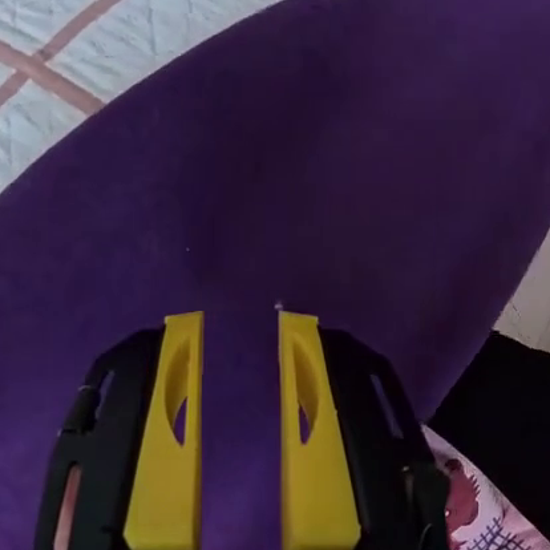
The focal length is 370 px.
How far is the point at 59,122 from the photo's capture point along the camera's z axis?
8.05 inches

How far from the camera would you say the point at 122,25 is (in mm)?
218

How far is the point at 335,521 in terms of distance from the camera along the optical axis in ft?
0.20

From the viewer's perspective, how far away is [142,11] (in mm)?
222

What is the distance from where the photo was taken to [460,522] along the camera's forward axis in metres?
0.66

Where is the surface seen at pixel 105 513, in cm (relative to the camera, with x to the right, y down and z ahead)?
(-3.2, 4.5, 5.7)

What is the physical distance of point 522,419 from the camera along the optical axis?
1.002 feet

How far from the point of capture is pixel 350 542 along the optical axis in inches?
2.30

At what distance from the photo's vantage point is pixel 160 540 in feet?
0.18

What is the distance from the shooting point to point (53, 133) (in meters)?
0.20

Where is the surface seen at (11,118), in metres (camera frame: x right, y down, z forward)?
(-0.167, -0.109, 0.195)
